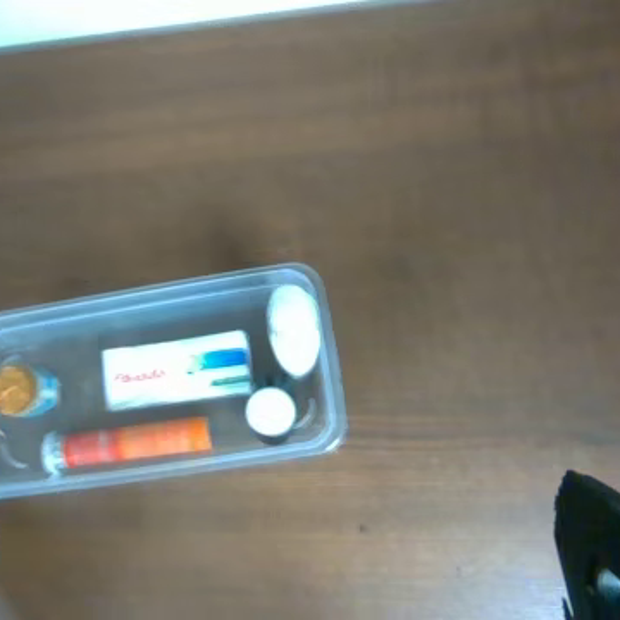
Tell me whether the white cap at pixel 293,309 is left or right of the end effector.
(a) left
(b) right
(b)
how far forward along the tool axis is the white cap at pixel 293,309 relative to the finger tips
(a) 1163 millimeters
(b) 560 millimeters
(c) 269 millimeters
(c)
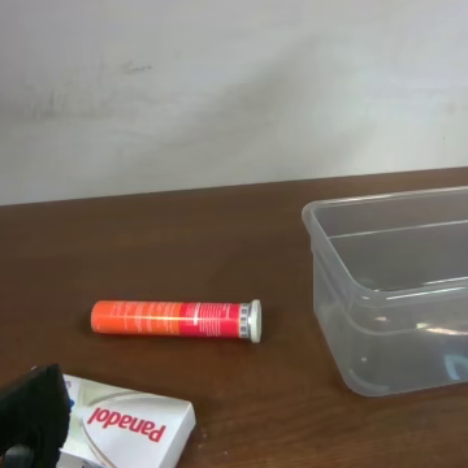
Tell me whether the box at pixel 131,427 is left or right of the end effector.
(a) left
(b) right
(a)
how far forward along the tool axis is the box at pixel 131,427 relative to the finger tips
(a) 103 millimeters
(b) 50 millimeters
(a)
